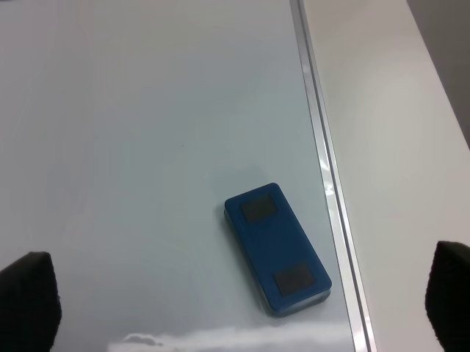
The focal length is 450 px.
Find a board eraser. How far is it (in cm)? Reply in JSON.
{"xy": [278, 248], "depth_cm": 38.1}
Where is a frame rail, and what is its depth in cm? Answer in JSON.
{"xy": [323, 169], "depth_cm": 46.6}
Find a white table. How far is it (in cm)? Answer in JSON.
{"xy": [396, 147], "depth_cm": 48.3}
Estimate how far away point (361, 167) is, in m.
0.467
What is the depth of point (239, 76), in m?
0.541
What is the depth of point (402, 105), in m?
0.518
